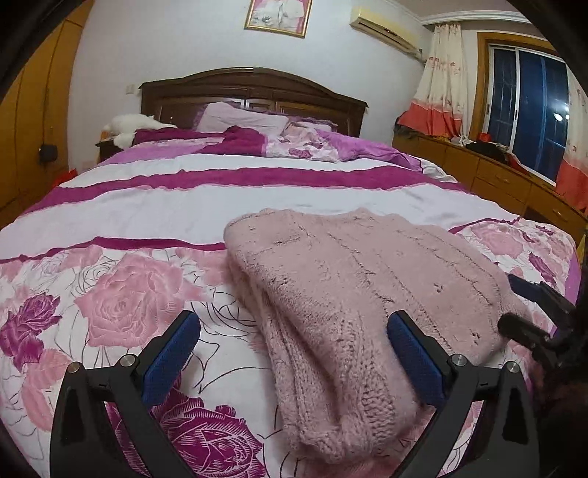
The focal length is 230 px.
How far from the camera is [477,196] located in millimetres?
629

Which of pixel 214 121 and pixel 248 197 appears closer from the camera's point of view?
pixel 248 197

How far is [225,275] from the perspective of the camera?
0.179 meters

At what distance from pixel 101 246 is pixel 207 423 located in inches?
8.78

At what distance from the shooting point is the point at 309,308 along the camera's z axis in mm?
100

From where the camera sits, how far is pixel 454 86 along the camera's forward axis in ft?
4.726

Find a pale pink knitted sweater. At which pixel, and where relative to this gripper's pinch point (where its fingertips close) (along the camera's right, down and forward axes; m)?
(360, 287), offset (0.038, -0.012, -0.009)

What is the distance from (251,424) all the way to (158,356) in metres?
0.057

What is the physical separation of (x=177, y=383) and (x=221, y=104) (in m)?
1.906

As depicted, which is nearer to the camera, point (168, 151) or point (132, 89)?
point (168, 151)

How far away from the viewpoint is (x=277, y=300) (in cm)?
11.0

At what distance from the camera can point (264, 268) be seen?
126 millimetres

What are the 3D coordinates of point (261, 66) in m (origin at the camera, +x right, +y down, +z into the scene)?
(-0.277, -1.558, 1.477)

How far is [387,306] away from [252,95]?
200.9 cm

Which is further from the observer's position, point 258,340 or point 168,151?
point 168,151

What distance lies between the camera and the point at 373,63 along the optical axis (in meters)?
1.641

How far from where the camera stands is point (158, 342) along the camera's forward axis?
2.95 inches

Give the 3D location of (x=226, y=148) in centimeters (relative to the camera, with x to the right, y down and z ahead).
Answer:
(-24.4, -35.9, 74.0)
